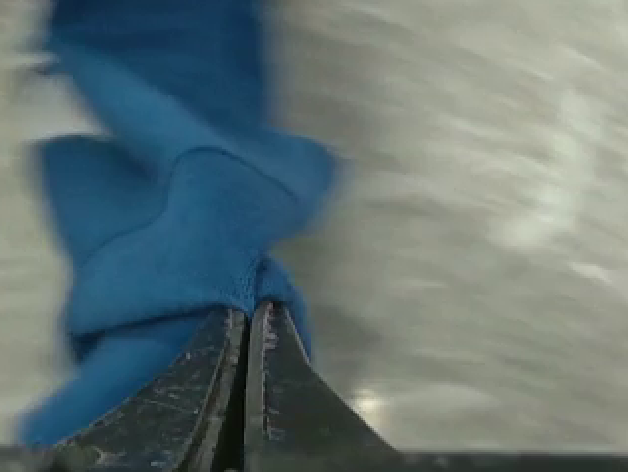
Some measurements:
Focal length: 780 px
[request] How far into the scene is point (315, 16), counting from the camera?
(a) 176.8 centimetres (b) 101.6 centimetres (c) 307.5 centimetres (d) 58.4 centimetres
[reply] (d)
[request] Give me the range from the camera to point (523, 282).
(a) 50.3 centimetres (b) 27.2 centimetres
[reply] (a)
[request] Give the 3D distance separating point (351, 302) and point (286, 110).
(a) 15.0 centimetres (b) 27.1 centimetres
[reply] (a)
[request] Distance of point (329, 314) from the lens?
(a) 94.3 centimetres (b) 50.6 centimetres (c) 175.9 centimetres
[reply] (b)
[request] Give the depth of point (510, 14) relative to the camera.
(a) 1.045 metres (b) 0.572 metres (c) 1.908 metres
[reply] (b)
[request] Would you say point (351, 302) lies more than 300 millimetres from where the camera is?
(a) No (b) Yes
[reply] (b)
